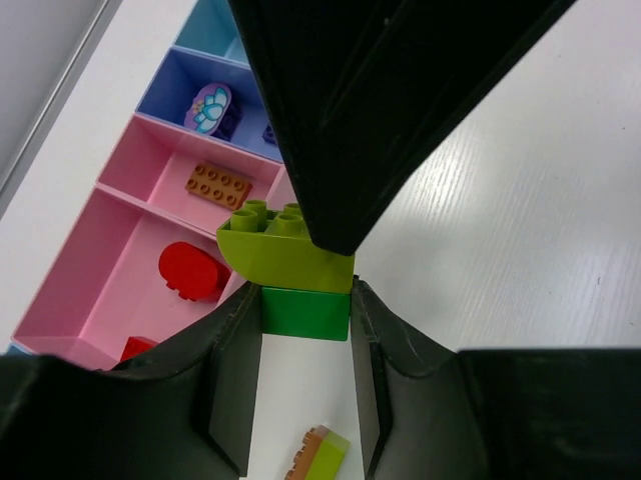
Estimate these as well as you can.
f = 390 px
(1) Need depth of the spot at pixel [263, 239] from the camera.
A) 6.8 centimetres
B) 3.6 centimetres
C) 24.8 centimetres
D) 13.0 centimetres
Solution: D
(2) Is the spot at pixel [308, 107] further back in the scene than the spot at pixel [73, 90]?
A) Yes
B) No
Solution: B
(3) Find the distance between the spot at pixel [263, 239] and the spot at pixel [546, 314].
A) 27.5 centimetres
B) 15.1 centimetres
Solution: A
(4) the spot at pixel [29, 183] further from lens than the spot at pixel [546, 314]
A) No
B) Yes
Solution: B
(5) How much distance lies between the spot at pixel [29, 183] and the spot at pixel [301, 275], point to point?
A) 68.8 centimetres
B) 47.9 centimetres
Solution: B
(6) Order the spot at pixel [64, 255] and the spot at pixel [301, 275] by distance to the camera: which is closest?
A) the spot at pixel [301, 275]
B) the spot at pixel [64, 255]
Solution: A
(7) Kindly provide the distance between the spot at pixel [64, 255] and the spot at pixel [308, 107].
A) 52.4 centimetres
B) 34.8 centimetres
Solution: B
